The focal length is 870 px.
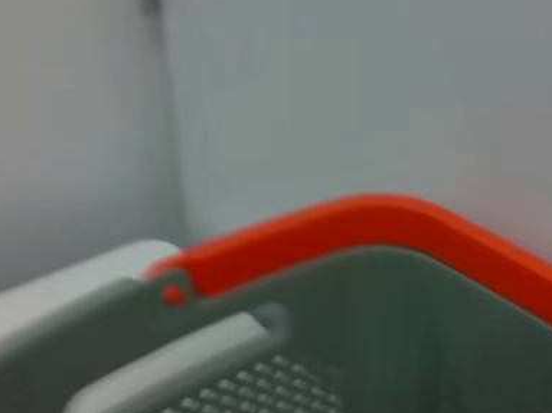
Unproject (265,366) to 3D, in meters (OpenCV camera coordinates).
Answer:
(-0.005, 0.077, 0.423)

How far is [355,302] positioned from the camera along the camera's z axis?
1.428 ft

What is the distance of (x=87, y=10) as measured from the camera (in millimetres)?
674

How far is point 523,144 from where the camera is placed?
1.302ft

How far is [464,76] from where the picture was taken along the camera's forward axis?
1.370 feet

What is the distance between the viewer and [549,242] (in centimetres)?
40.1

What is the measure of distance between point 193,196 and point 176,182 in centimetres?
2.1

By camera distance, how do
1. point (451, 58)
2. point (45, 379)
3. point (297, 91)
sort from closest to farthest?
point (45, 379) → point (451, 58) → point (297, 91)

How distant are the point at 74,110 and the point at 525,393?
1.442 ft

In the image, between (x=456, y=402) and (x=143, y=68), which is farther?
(x=143, y=68)

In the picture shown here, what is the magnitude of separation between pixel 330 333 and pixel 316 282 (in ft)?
0.10

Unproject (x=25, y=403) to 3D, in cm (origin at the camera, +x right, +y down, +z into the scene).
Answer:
(-9.5, 7.5, 34.0)

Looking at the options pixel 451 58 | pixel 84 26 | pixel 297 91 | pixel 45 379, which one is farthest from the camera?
pixel 84 26

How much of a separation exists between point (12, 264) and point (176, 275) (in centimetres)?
41.6

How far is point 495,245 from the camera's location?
403 mm

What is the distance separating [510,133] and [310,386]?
0.16 m

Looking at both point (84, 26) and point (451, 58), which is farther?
point (84, 26)

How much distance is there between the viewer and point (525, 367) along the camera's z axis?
0.41m

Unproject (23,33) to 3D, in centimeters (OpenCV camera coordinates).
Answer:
(-18.6, -12.8, 66.3)

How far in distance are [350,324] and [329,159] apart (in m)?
0.15

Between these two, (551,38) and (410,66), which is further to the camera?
(410,66)

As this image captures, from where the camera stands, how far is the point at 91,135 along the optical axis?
0.73m

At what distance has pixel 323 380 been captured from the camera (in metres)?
0.45
